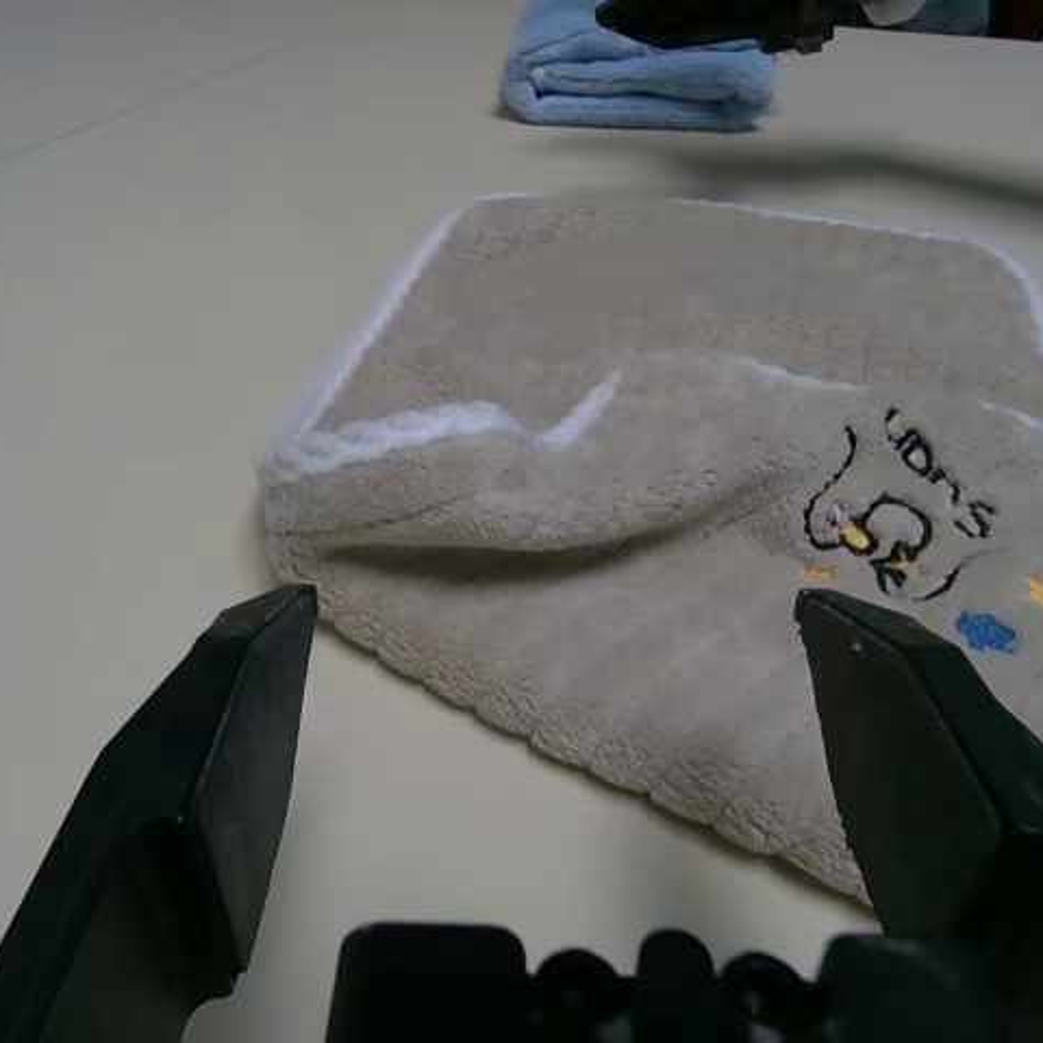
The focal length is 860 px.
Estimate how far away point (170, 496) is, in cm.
24.7
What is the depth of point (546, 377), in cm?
28.5
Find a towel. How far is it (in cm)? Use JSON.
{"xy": [576, 74], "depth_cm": 48.5}
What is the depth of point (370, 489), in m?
0.19
